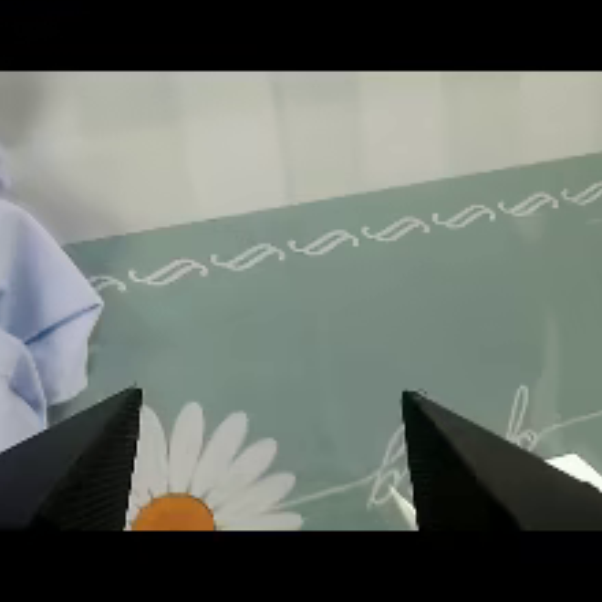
<question>Does the spot at (417, 277) lie farther from the camera than the spot at (113, 116)? Yes or no?</question>
<answer>yes</answer>
<question>Work out how far the spot at (184, 463) is from the camera's viewpoint.</question>
<answer>about 29 centimeters</answer>
<question>Which is more close to camera, the spot at (499, 173) or the spot at (58, 190)?</question>
<answer>the spot at (58, 190)</answer>
<question>Range to the spot at (58, 187)?</question>
<answer>about 25 centimeters</answer>
